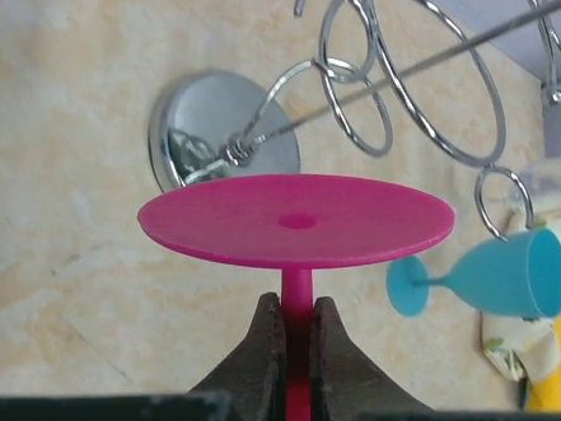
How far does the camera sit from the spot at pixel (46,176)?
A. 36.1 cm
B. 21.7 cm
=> A.
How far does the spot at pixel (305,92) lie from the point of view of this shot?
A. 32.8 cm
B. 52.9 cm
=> B.
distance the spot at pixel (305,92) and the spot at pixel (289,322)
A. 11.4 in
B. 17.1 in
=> B.
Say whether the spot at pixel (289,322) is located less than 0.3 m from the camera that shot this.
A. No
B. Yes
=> B.
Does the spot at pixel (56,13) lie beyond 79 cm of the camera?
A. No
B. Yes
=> A.
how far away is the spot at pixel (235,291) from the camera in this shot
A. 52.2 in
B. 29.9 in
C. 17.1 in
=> C.
